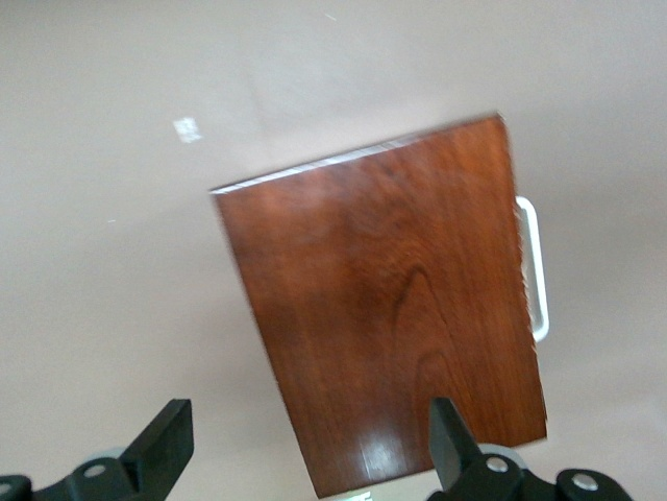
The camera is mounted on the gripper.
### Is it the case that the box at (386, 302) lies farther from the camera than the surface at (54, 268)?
nope

